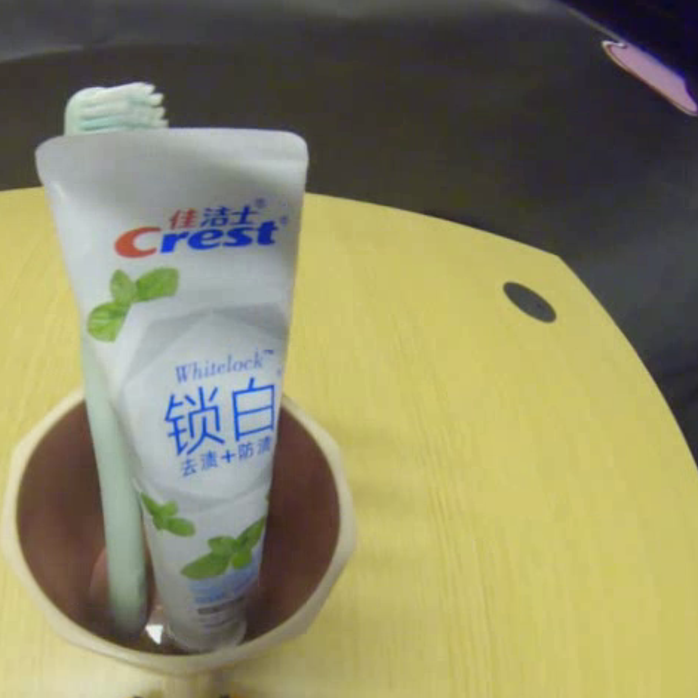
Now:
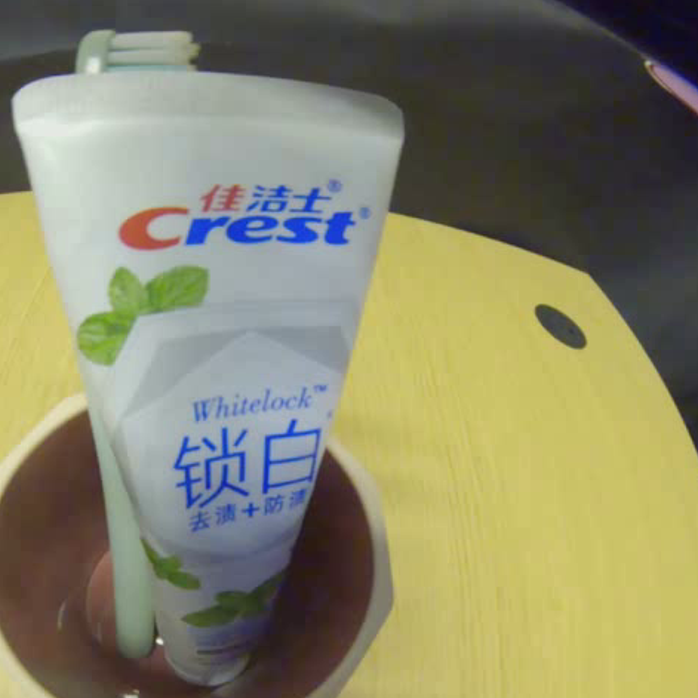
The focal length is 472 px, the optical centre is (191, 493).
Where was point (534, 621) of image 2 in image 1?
[517, 579]
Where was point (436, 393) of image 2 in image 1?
[403, 363]
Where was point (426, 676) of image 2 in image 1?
[408, 633]
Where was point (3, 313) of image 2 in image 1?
out of view
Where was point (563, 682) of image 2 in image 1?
[555, 642]
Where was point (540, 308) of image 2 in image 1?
[508, 288]
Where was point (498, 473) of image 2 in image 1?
[469, 436]
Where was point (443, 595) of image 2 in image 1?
[420, 551]
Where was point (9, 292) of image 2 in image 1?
out of view
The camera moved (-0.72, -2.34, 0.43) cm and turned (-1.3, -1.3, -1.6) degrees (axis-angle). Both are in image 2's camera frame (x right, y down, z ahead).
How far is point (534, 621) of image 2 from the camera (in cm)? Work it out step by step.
Match in image 1: (517, 579)
Lens distortion: too large to triangulate
Estimated depth: about 17.8 cm
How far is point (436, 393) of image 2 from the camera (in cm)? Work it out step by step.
Match in image 1: (403, 363)
Lens distortion: too large to triangulate
Estimated depth: about 23.3 cm
